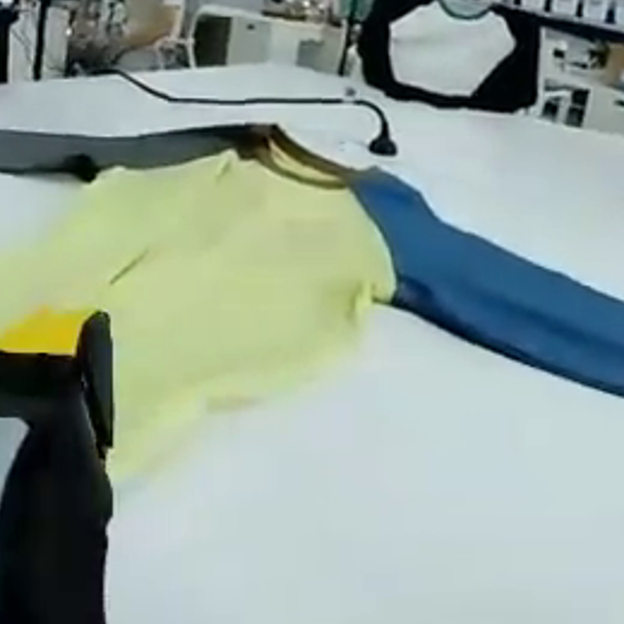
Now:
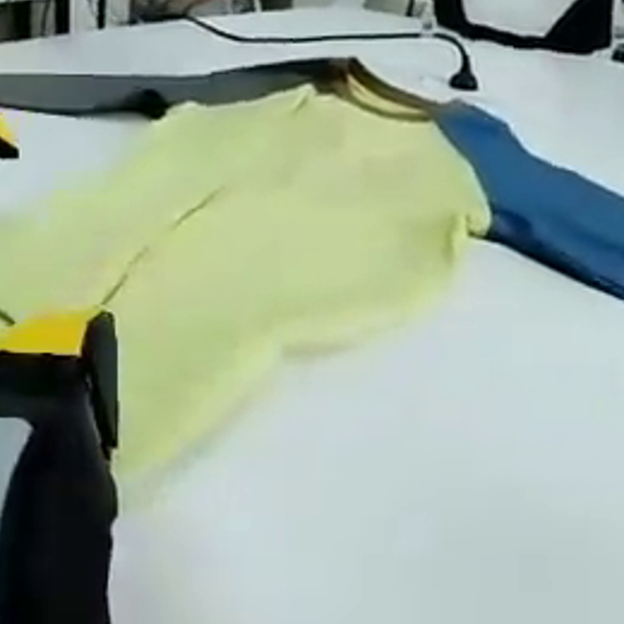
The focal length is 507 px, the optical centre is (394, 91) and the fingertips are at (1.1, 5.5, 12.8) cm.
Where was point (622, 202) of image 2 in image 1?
[527, 266]
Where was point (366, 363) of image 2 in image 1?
[278, 416]
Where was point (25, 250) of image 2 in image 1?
out of view
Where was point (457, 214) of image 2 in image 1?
[363, 282]
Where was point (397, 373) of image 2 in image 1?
[305, 425]
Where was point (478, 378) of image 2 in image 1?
[378, 432]
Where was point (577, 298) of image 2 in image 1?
[478, 361]
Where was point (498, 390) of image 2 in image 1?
[396, 443]
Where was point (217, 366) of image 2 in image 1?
[145, 416]
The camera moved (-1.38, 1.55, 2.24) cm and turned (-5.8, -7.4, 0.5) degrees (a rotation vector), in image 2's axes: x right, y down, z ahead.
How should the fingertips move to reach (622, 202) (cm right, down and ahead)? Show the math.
In image 1: (527, 266)
Lens distortion: too large to triangulate
Estimated depth ≈ 34.0 cm
Right of the camera ≈ 16.8 cm
Down from the camera ≈ 8.2 cm
From the fingertips = (right, down, depth) - fingertips = (16.8, 8.2, 34.0) - (1.1, 5.5, 12.8) = (15.7, 2.7, 21.2) cm
Between the fingers? no
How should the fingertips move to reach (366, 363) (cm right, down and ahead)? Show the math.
In image 1: (278, 416)
Lens distortion: too large to triangulate
Estimated depth ≈ 17.5 cm
Right of the camera ≈ -1.1 cm
Down from the camera ≈ 10.5 cm
From the fingertips = (right, down, depth) - fingertips = (-1.1, 10.5, 17.5) - (1.1, 5.5, 12.8) = (-2.2, 5.0, 4.7) cm
Between the fingers? no
